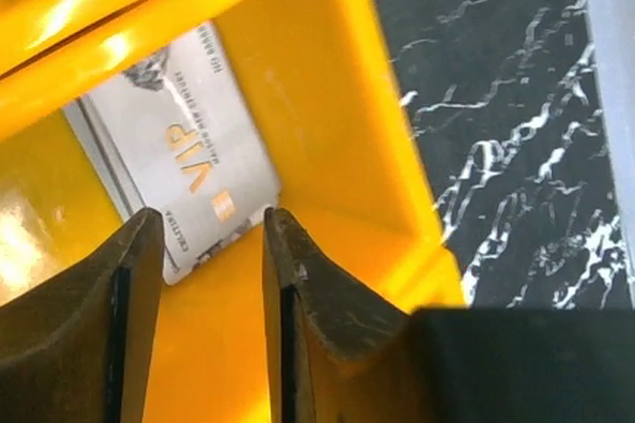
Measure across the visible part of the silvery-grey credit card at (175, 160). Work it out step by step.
Physical size ≈ 6.0 cm
Opposite edges: (113, 199), (249, 115)
Size in the image = √((249 - 113)² + (199 - 115)²) = 160 px
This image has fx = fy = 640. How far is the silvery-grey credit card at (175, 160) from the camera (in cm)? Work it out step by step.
Distance from the camera = focal length × physical size / size in the image = 640 × 6.0 / 160 = 24.0 cm
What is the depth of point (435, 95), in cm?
32.7
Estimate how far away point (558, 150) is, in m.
0.405
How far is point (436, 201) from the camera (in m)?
0.337
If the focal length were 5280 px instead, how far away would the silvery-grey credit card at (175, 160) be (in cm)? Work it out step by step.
Distance from the camera = focal length × physical size / size in the image = 5280 × 6.0 / 160 = 198.0 cm
